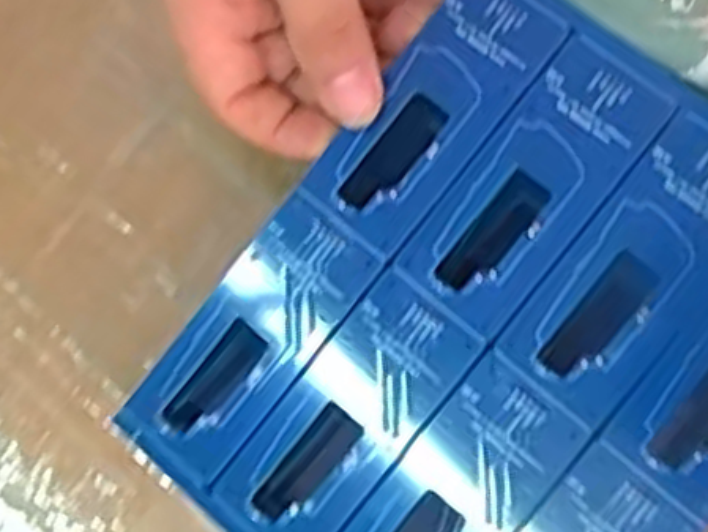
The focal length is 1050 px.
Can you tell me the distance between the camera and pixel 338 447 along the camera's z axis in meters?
0.323

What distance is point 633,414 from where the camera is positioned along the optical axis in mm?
293

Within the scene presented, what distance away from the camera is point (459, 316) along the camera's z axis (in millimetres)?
315

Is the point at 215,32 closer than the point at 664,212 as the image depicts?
No

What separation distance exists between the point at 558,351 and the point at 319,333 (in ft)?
0.247

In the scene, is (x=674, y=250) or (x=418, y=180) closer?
(x=674, y=250)

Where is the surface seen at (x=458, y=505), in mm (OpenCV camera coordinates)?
(31, 71, 306)

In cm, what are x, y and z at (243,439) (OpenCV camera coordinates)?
(-3.3, 5.4, 33.3)

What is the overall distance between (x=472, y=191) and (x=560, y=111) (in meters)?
0.036

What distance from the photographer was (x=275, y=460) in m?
0.329

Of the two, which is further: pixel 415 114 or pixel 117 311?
pixel 117 311

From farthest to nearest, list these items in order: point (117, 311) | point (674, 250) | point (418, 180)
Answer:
point (117, 311)
point (418, 180)
point (674, 250)

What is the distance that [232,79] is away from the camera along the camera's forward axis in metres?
0.337

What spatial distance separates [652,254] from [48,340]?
207mm

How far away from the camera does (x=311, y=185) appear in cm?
33.7

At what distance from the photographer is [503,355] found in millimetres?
308

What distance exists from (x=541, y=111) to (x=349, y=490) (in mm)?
129

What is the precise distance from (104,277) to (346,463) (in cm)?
11.5

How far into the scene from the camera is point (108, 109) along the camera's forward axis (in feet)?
1.285

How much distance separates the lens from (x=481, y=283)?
0.315 meters

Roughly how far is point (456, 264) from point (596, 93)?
0.218 feet

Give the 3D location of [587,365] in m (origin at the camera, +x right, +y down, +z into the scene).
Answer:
(0.069, 0.029, 0.299)

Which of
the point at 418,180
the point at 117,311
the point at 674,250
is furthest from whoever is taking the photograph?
the point at 117,311
